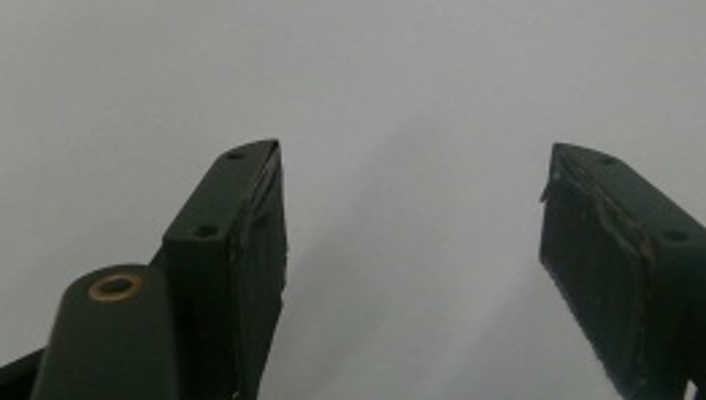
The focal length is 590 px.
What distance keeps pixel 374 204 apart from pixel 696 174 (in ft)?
0.29

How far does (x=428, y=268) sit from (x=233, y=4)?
3.49 inches

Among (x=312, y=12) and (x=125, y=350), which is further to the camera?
(x=312, y=12)

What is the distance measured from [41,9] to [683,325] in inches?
6.37

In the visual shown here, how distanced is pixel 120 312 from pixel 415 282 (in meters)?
0.08

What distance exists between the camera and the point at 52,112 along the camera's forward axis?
0.475ft

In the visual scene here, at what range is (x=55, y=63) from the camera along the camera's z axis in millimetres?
149

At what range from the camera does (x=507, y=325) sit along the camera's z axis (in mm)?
137

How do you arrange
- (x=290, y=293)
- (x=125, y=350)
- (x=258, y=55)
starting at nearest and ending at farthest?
(x=125, y=350), (x=290, y=293), (x=258, y=55)

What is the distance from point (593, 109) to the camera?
0.16 metres

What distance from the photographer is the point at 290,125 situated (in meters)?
0.15

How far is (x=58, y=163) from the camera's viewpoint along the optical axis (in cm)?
14.1

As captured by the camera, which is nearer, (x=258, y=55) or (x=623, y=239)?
(x=623, y=239)

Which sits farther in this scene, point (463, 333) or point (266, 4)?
point (266, 4)

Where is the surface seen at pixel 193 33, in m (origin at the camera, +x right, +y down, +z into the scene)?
(-0.042, -0.044, 0.156)

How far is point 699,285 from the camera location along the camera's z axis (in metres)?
0.07

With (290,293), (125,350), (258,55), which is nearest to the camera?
(125,350)

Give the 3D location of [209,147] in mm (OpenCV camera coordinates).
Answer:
(-35, -13, 145)

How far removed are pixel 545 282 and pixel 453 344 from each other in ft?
0.09

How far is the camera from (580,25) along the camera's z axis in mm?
169

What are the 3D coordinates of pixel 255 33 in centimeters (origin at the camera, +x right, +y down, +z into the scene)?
(-2.6, -4.5, 15.8)

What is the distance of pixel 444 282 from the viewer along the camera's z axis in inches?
5.49

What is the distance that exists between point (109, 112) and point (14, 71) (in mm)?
26
